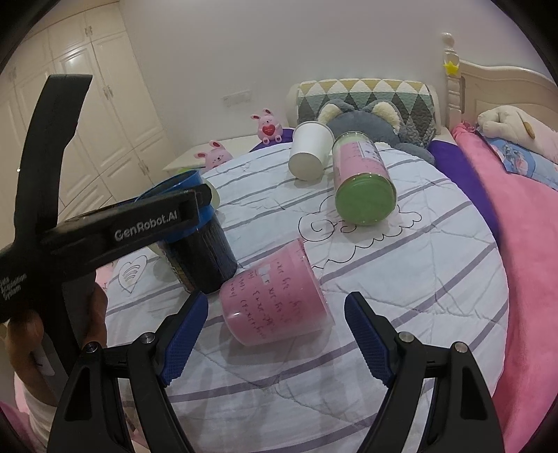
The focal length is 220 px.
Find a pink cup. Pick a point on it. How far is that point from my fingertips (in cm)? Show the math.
Where the fingertips would meet: pixel (277, 298), depth ~ 12.9 cm
Pink cup: pixel (274, 301), depth ~ 12.8 cm
Ahead = object depth - fingertip depth = 12.8 - 12.9 = -0.1 cm
Right of the fingertips ~ -0.2 cm
Down from the fingertips ~ 0.2 cm
Distance = sqrt(ahead**2 + right**2 + down**2) = sqrt((-0.1)**2 + (-0.2)**2 + 0.2**2) = 0.3 cm
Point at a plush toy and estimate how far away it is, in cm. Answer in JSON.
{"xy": [380, 120], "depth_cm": 67.3}
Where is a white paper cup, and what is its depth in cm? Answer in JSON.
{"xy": [313, 137], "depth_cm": 29.8}
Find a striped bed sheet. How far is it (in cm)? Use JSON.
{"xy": [429, 269], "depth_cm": 15.8}
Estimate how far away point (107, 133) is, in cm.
119.3
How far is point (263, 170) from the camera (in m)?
0.371
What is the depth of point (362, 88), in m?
0.742
